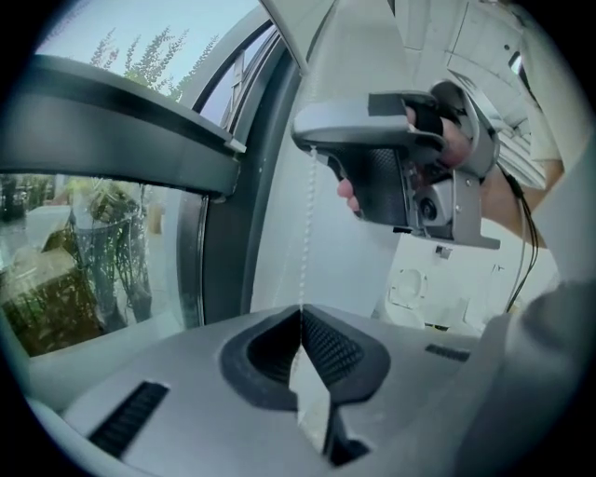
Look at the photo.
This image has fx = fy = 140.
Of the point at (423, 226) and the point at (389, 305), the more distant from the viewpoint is the point at (389, 305).
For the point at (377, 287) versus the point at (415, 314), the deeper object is the point at (415, 314).
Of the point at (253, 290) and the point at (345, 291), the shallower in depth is the point at (345, 291).
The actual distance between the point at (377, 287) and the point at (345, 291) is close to 2.2 in.
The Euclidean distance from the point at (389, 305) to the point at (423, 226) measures 61.8 in.
